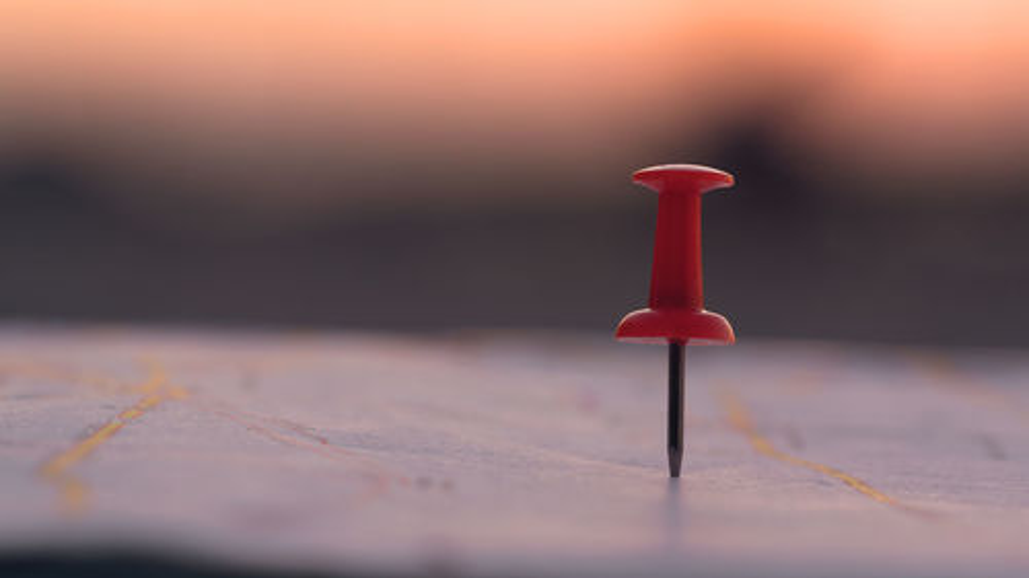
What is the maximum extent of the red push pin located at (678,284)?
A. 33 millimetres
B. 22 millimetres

B

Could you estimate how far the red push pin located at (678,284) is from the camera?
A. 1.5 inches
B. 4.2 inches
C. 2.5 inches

B

